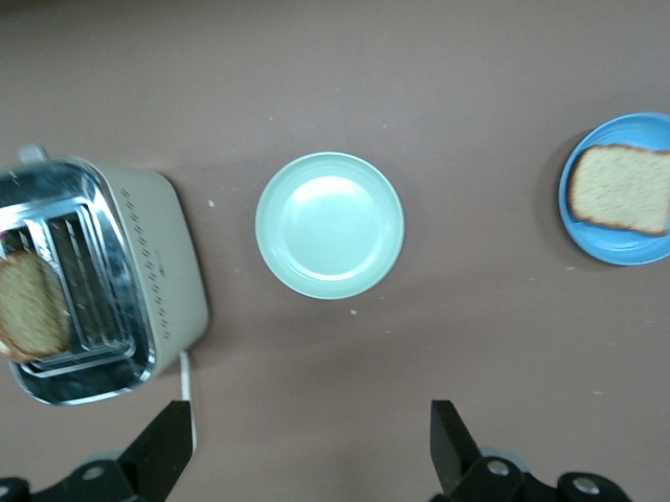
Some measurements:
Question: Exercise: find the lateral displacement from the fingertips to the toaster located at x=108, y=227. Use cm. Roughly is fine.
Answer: To be in line with the toaster located at x=108, y=227, the fingertips should slide 22 cm to the left.

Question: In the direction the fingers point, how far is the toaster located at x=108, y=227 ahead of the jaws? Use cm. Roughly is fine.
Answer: Looking down the gripper's axis, the fingertips are behind the toaster located at x=108, y=227 by 24 cm.

